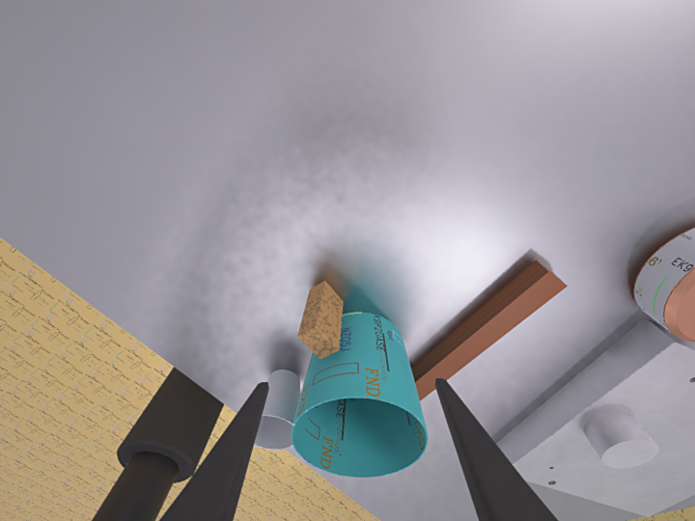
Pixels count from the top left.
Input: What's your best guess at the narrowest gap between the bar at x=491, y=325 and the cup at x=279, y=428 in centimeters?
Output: 6.8cm.
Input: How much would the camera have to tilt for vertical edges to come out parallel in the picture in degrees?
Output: 61 degrees.
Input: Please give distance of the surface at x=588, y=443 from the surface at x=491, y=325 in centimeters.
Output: 17.7cm.
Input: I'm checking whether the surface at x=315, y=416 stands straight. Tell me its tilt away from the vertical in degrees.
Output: 4 degrees.
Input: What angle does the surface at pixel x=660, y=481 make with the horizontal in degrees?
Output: 0 degrees.
